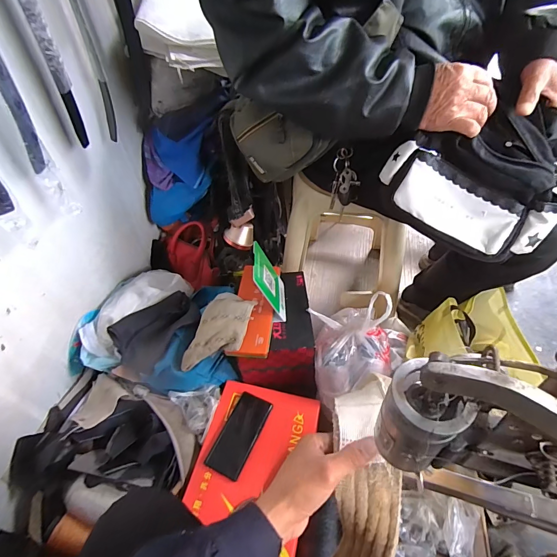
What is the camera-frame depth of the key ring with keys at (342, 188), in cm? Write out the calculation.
Opposite edges: (344, 147), (338, 221)
True span across the line of sight ~ 13.6 cm
Span in the image = sqrt((344 - 338)**2 + (221 - 147)**2) = 74 px
Focal length ~ 350 px
Depth = focal length * true span / span in the image = 350 * 13.6 / 74 = 64.3 cm
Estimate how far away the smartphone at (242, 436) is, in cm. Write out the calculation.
Opposite edges: (258, 397), (219, 474)
True span across the line of sight ~ 17.5 cm
Span in the image = sqrt((258 - 219)**2 + (474 - 397)**2) = 86 px
Depth = focal length * true span / span in the image = 350 * 17.5 / 86 = 71.2 cm
